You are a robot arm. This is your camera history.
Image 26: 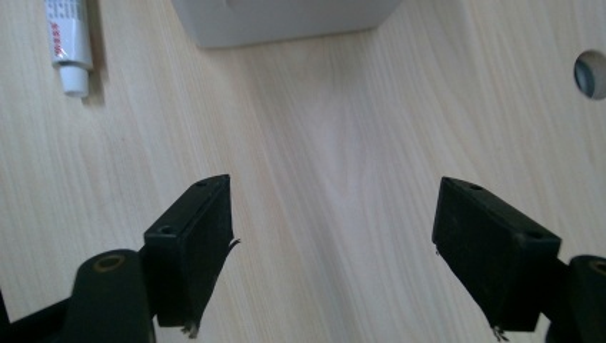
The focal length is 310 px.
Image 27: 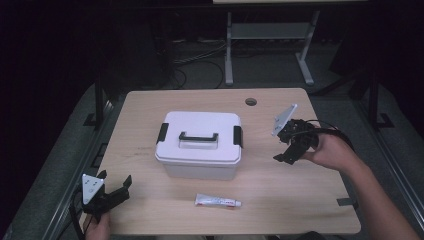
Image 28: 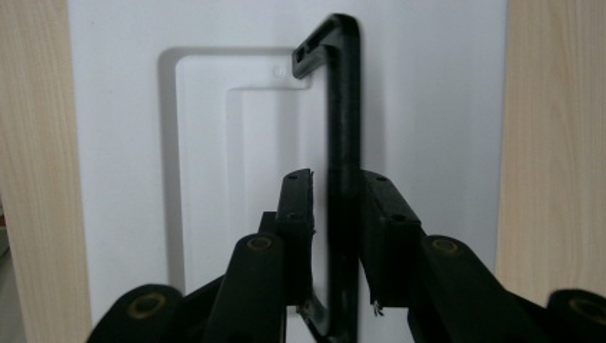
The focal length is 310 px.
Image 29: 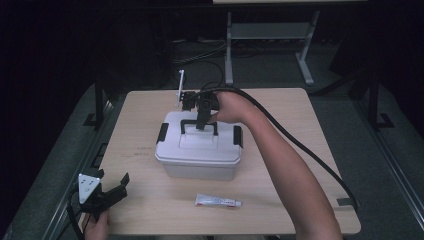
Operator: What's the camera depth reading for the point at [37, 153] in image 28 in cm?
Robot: 25.2 centimeters
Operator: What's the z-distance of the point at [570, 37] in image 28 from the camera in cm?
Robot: 27.7 centimeters
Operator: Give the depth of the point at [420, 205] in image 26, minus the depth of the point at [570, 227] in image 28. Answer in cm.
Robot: -4.0 centimeters
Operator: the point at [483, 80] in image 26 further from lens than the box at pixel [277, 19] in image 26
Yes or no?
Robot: yes
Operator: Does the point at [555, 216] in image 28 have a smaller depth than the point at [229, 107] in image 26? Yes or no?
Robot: no
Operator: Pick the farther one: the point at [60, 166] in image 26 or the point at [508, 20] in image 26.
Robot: the point at [508, 20] in image 26
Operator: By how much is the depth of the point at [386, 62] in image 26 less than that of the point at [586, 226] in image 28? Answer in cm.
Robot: 4.1 centimeters
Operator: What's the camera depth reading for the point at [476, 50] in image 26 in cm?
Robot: 27.5 centimeters
